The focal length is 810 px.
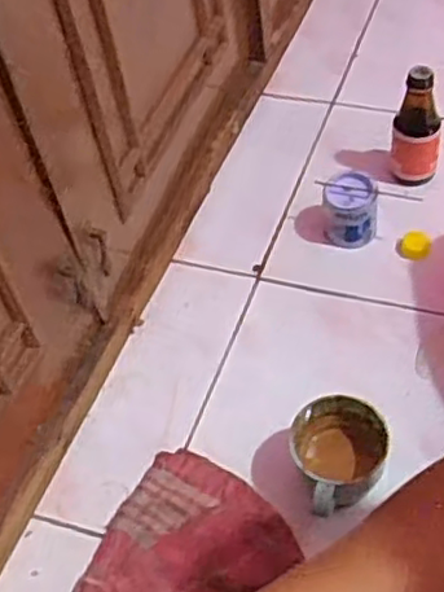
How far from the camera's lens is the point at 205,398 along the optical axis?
772 millimetres

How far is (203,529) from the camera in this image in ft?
2.19

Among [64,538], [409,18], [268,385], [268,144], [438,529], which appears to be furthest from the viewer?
[409,18]

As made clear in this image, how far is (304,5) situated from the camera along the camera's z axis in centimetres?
110.7

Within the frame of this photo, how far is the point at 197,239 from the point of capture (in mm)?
897

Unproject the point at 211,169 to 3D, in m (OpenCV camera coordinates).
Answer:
(-0.011, -0.148, 0.948)

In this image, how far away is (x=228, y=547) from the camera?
2.124 ft

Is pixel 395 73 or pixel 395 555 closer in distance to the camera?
pixel 395 555

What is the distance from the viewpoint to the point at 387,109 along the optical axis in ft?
3.30

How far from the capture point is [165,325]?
0.83 m

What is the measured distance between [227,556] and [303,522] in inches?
2.89

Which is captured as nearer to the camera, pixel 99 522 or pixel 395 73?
pixel 99 522

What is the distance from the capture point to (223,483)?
705 mm

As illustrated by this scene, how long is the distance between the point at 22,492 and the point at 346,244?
0.41m

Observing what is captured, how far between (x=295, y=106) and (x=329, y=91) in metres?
0.05

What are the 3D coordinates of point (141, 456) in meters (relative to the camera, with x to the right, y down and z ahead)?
(-0.072, 0.145, 0.744)

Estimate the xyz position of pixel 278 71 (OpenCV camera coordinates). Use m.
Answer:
(0.075, -0.293, 1.055)

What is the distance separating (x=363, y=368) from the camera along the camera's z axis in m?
0.77

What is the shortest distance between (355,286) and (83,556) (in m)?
0.37

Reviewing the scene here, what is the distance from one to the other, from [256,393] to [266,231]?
0.21 meters

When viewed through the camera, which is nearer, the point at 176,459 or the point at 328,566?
the point at 328,566

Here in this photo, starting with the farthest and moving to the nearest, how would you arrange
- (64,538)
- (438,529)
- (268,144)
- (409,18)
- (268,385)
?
(409,18), (268,144), (268,385), (64,538), (438,529)

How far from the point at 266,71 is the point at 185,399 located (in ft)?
1.71
